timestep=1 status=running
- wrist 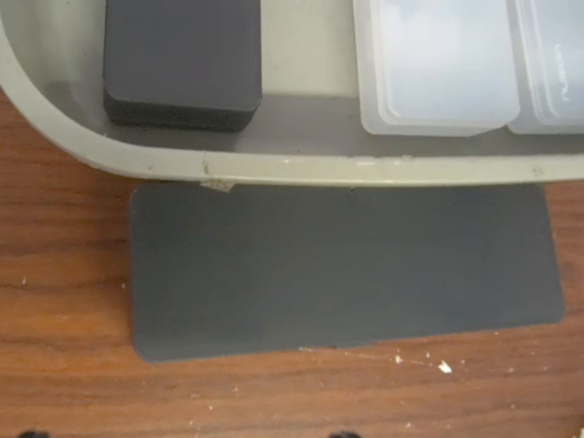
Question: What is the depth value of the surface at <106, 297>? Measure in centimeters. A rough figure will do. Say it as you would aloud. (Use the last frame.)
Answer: Nineteen centimetres

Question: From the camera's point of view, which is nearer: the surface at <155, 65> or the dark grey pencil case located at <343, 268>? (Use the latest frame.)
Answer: The surface at <155, 65>

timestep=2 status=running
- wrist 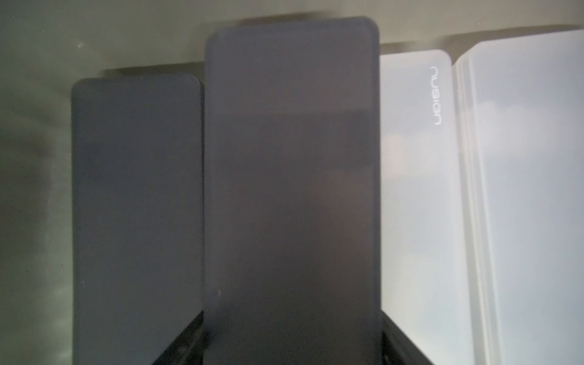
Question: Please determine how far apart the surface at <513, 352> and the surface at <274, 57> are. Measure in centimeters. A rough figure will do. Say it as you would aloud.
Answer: Sixteen centimetres

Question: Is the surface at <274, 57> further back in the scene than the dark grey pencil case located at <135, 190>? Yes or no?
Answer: No

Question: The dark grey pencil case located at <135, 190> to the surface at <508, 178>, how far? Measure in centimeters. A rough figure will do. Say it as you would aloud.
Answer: Eighteen centimetres

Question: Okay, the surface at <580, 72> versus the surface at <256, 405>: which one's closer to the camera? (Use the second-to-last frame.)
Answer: The surface at <256, 405>

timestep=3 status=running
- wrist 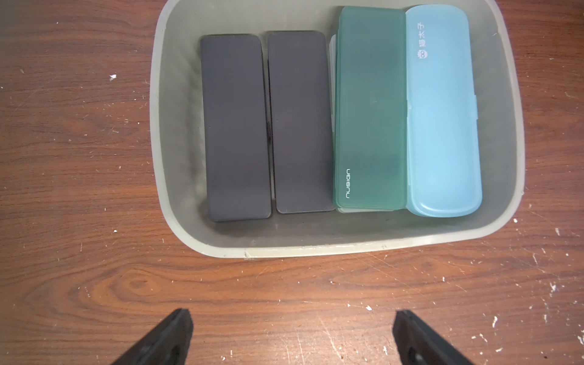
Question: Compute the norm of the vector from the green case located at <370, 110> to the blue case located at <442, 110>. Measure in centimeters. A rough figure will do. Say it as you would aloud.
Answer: Eight centimetres

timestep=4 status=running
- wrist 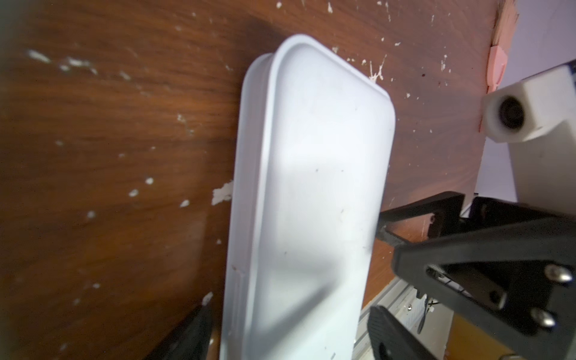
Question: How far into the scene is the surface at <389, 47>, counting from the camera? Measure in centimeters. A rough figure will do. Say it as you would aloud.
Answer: Sixteen centimetres

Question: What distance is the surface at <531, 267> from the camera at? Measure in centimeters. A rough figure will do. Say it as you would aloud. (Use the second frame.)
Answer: Ten centimetres

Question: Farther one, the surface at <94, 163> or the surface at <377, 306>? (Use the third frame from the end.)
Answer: The surface at <94, 163>

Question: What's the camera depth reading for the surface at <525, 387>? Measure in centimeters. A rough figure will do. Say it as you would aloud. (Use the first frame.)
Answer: Twenty-six centimetres

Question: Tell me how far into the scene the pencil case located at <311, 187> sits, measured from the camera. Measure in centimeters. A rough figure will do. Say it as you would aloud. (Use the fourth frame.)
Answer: Nine centimetres

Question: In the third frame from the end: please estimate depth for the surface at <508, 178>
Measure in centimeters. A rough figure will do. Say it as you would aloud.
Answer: Ten centimetres

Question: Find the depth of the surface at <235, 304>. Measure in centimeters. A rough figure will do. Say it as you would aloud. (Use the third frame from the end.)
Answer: Seven centimetres

